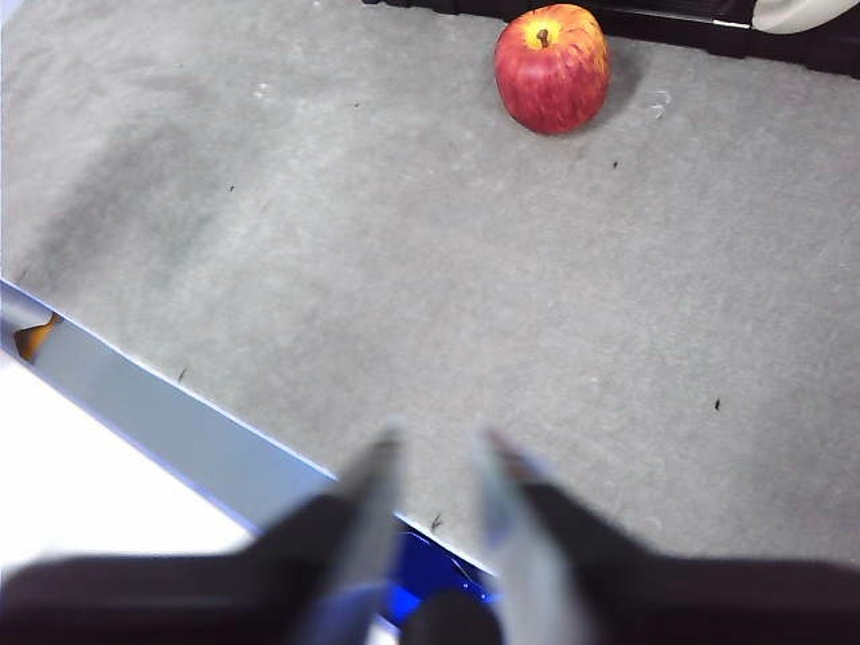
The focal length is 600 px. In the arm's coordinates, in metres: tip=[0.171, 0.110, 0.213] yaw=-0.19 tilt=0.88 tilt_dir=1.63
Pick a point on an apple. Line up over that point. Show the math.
Apple: pixel (554, 50)
Going straight down, the gripper lands at: (550, 552)
Gap right in the picture ≈ 0.031 m
Gap up in the picture ≈ 0.270 m
Picture right, in the arm's axes = (cos(yaw), sin(yaw)) = (cos(-0.19), sin(-0.19)) = (0.982, -0.189)
Picture up, in the arm's axes = (-sin(yaw), cos(yaw)) = (0.189, 0.982)
Move = gap right × picture right + gap up × picture up = 0.031 × (0.982, -0.189) + 0.270 × (0.189, 0.982) = (0.081, 0.259) m
Goal = tip + move = (0.171, 0.110) + (0.081, 0.259) = (0.252, 0.369) m
Distance to move = √(0.081² + 0.259²) = 0.271 m
Lined up already (within 0.02 m)? 0.271 ≥ 0.02, so no
